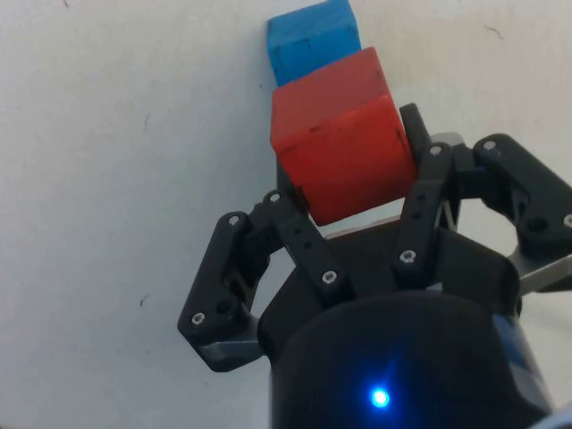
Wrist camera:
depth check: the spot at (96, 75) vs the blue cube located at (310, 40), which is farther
The spot at (96, 75), it's more distant.

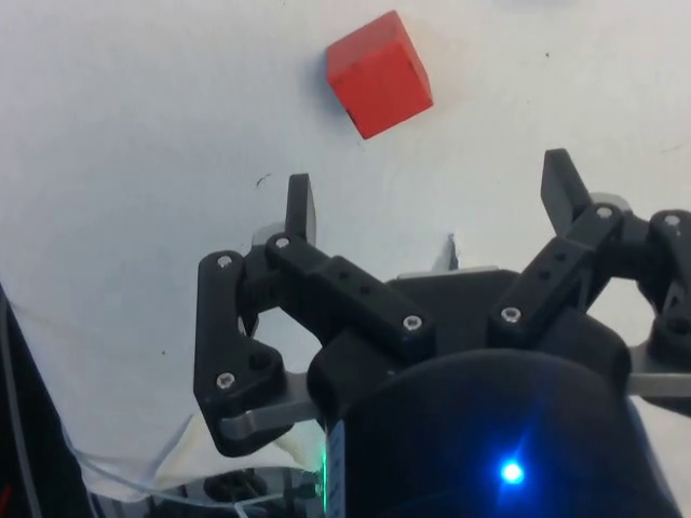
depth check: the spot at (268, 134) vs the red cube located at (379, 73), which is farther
The spot at (268, 134), it's more distant.

